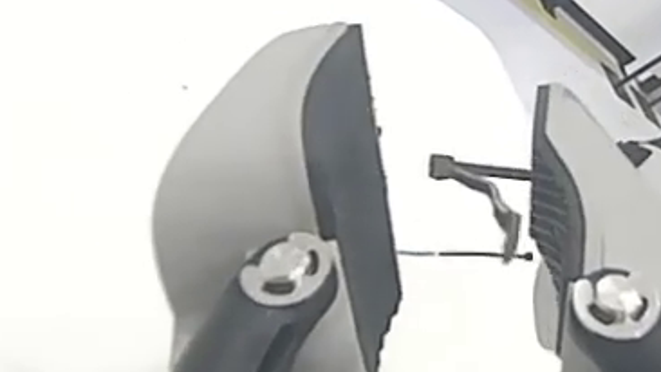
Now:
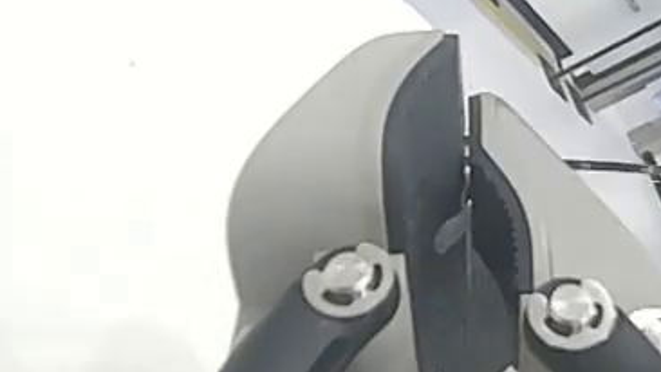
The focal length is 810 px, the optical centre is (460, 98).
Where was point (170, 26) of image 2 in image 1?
[221, 50]
